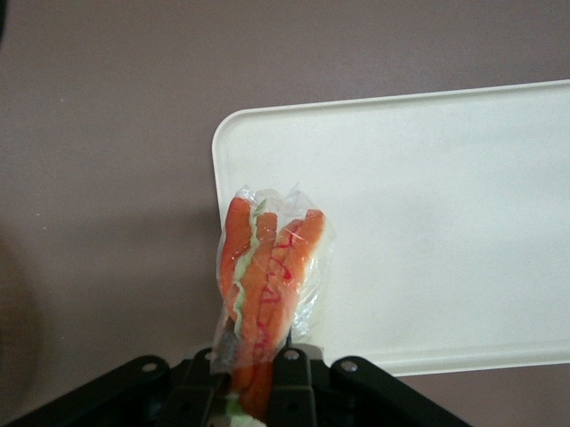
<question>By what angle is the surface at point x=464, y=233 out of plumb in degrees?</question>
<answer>90°</answer>
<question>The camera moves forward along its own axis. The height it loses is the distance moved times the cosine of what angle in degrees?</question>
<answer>9°</answer>
